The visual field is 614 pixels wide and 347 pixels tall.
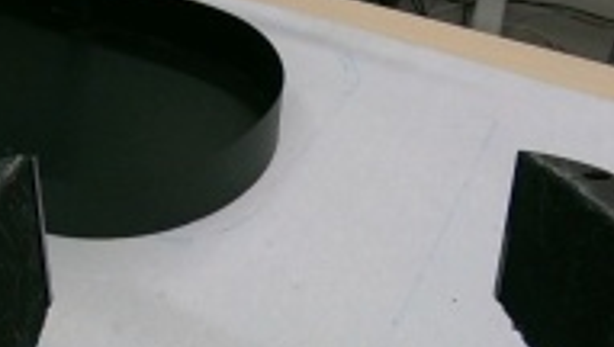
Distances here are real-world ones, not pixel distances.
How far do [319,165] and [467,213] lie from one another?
0.218ft

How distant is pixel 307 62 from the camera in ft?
1.272

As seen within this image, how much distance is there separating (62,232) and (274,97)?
11.4cm

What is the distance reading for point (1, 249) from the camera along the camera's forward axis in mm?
89

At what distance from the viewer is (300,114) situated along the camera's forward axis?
0.348m

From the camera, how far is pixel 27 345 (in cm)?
9.6

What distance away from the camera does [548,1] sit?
1.968 metres

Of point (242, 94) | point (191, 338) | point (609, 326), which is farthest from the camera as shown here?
point (242, 94)

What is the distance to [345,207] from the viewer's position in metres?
0.296

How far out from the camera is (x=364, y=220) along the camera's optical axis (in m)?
0.291

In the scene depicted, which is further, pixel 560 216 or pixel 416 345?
pixel 416 345

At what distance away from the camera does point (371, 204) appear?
0.984 ft

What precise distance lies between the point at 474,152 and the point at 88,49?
0.208 meters

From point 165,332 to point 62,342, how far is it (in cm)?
3.5

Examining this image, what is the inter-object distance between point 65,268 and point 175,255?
42 millimetres

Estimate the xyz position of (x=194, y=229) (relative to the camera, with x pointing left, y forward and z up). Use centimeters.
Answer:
(4.6, 27.7, -2.3)

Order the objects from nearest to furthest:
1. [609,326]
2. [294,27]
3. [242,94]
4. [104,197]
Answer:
[609,326], [104,197], [242,94], [294,27]

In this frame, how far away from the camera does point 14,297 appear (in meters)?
0.092

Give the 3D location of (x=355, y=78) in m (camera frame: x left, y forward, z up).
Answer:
(-0.024, 0.377, 0.049)

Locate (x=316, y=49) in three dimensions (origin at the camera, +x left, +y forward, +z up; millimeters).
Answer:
(-4, 399, 68)

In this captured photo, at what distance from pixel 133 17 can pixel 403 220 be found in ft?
0.635

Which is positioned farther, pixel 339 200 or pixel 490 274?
pixel 339 200

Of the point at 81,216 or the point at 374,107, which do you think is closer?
the point at 81,216
